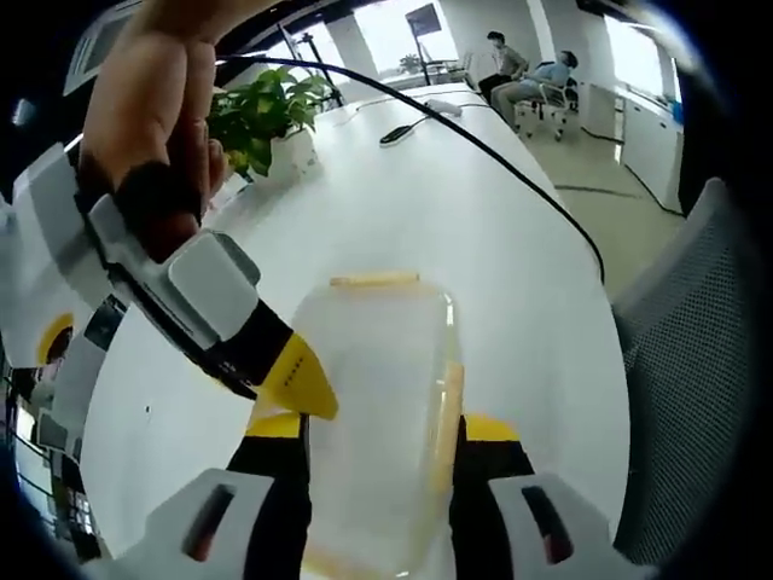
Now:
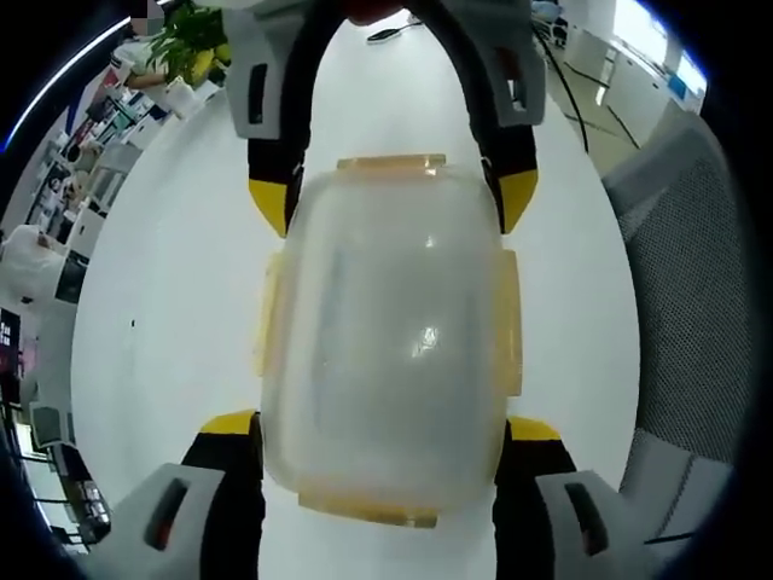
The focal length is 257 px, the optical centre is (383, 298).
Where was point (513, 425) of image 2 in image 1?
on the gripper
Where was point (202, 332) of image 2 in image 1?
[200, 447]
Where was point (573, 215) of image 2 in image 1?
[563, 376]
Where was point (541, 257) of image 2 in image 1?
hidden
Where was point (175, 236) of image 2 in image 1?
hidden
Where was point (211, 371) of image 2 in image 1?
hidden
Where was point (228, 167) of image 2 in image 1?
hidden
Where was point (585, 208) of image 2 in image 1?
[581, 361]
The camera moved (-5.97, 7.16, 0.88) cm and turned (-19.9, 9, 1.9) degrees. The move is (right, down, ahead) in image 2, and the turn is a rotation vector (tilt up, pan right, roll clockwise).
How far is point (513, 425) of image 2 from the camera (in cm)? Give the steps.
Match in image 1: it moves with the camera, so can't triangulate
Estimated depth ≈ 8.6 cm
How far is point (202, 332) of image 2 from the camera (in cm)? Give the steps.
Match in image 1: (200, 447)
Lens distortion: too large to triangulate
Estimated depth ≈ 20.4 cm
